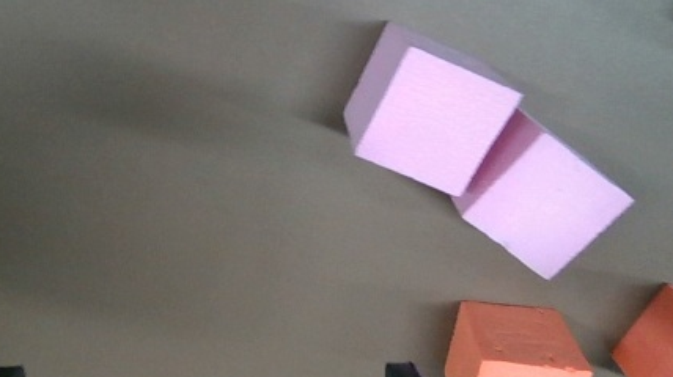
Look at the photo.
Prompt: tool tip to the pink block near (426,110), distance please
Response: 17.7 centimetres.

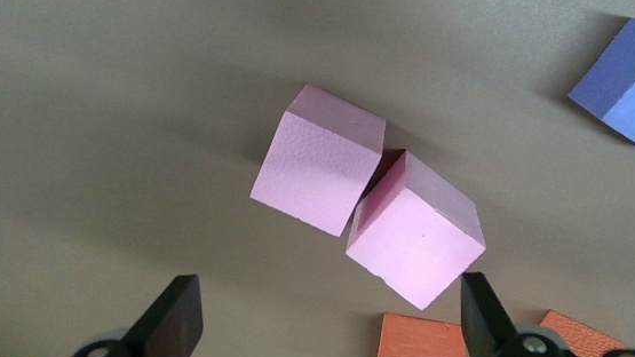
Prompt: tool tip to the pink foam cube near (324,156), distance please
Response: 9.3 centimetres.

